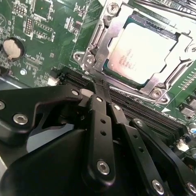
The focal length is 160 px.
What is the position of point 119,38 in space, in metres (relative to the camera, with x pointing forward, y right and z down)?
(0.133, 0.018, -0.048)

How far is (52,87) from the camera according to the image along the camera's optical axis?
0.102 meters

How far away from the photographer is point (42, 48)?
0.520 ft

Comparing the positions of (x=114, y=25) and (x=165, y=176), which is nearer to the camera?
(x=165, y=176)

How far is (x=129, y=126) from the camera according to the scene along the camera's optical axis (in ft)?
0.338

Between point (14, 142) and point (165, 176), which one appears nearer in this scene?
point (14, 142)

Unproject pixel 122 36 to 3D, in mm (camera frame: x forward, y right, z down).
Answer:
(131, 19, -49)

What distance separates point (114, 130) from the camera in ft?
0.352

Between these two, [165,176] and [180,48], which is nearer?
[165,176]

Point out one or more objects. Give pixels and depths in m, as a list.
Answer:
- thin silver metal cpu cover (185, 53): 0.131 m
- pale silver-grey square cpu (142, 50): 0.133 m

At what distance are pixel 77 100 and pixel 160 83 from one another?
85mm

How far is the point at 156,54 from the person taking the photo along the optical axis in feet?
0.439

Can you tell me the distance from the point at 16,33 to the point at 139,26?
0.382 ft

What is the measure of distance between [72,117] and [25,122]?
4.7 centimetres

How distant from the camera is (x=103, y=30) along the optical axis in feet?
0.436

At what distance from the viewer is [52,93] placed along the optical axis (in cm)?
9.7

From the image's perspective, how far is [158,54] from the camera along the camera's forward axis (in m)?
0.134

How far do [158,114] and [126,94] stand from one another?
40 mm
